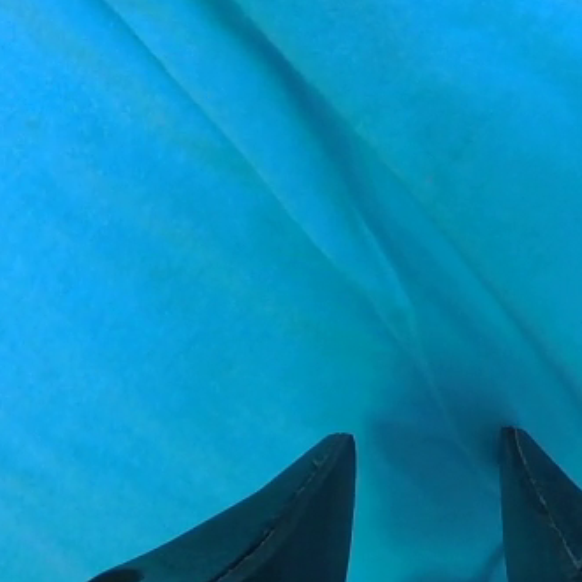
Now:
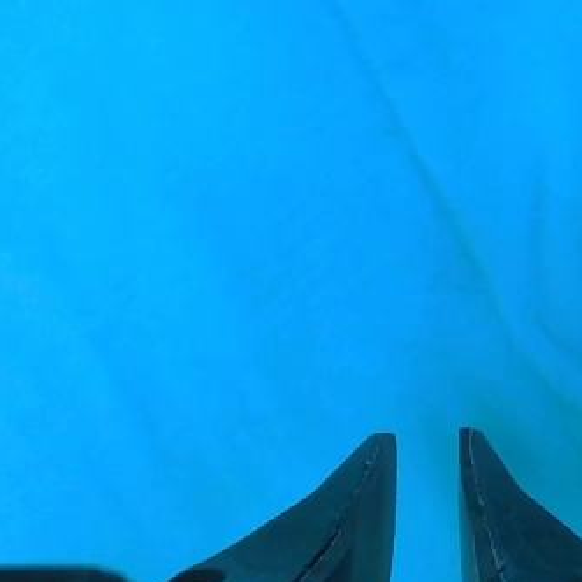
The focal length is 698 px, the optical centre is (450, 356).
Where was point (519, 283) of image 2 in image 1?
[238, 249]
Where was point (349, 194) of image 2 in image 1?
[19, 208]
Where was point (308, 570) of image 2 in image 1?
on the gripper
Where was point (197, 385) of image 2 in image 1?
out of view
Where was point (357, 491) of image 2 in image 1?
on the gripper
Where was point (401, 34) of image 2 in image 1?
out of view
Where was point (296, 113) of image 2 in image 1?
out of view
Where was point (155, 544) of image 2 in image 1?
out of view
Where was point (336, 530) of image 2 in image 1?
on the gripper
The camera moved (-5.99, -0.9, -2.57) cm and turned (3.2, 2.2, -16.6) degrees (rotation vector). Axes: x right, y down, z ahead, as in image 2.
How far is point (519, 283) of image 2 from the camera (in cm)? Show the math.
Same point in image 1: (238, 249)
Lens distortion: small
Without the rotation = (238, 249) rotated by (-3.2, -2.2, 16.6) degrees = (245, 227)
Disparity in x = 245 - 519 = -274 px
Pixels from centre = 245 - 450 = -205 px
Depth = (focal length * move right - pixels from centre * move ahead) / disparity = (698 * (-5.99) - (-205) * (-2.57)) / (-274) = (-4181.02 - 526.85) / (-274) = -4707.87 / (-274) = 17.2 cm
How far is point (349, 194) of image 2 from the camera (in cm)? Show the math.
Same point in image 1: (19, 208)
Lens distortion: too large to triangulate
Estimated depth: about 16.9 cm
